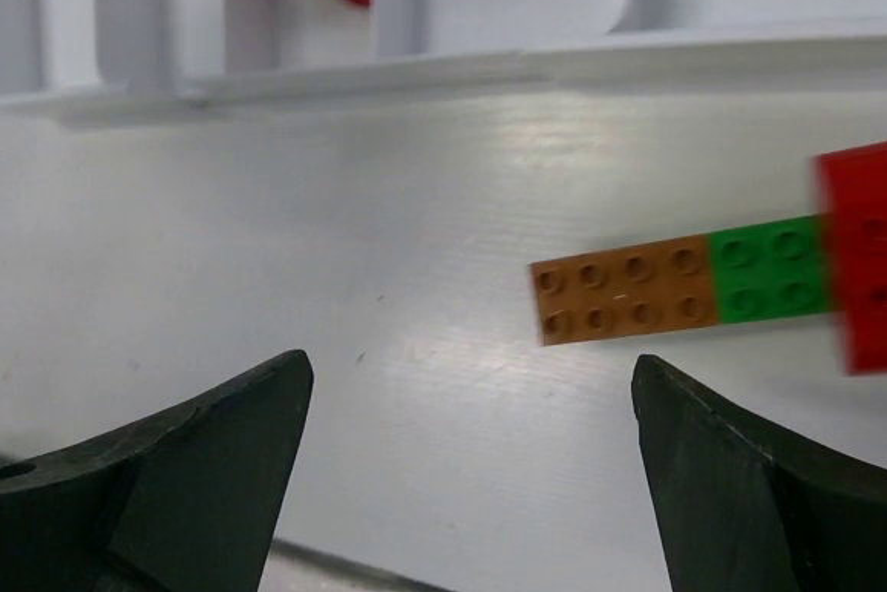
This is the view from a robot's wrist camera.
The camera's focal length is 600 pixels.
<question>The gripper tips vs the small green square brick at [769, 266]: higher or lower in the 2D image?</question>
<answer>lower</answer>
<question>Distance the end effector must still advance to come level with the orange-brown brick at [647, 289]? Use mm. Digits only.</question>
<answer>53</answer>
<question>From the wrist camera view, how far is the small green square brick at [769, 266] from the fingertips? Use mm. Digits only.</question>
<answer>106</answer>
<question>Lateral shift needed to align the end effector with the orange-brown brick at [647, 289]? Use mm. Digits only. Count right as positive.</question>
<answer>59</answer>
